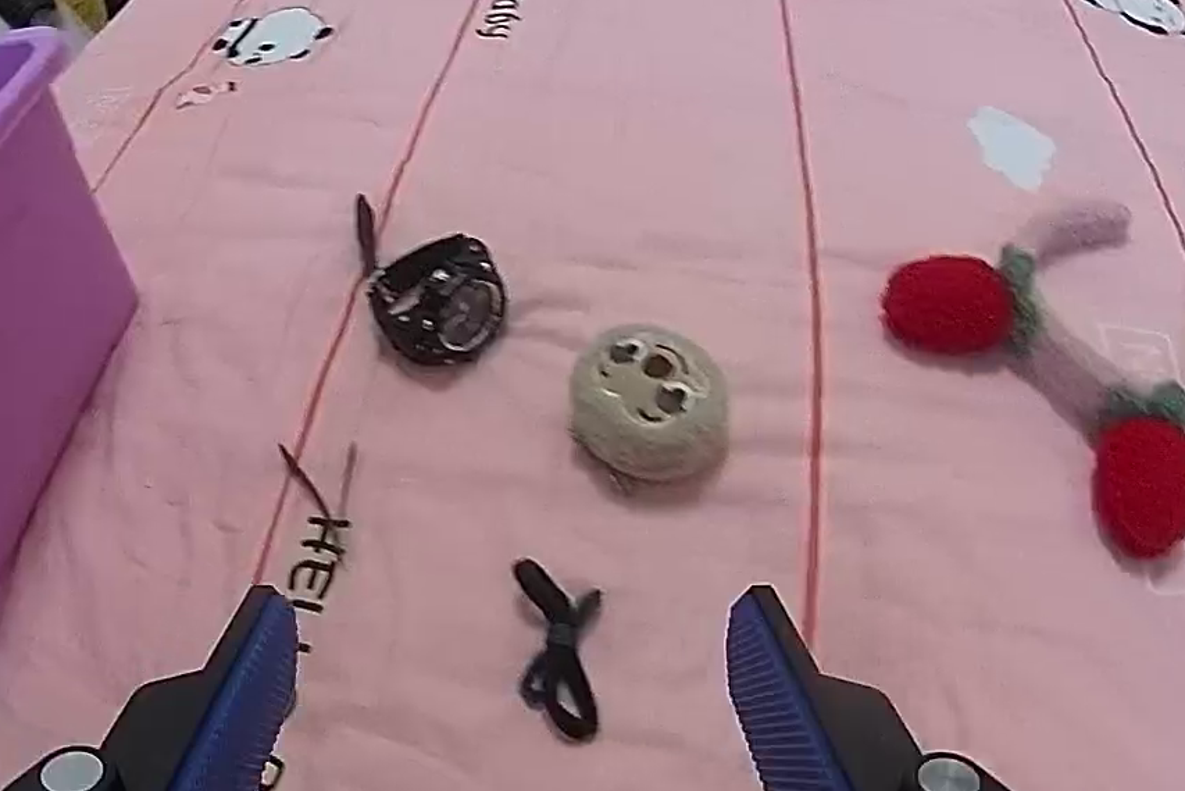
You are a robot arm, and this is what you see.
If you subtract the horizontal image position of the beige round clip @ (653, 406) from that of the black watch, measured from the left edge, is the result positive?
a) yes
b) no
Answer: b
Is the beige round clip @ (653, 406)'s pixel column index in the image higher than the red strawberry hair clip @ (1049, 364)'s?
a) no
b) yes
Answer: a
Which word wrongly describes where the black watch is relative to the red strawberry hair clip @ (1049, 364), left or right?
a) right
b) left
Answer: a
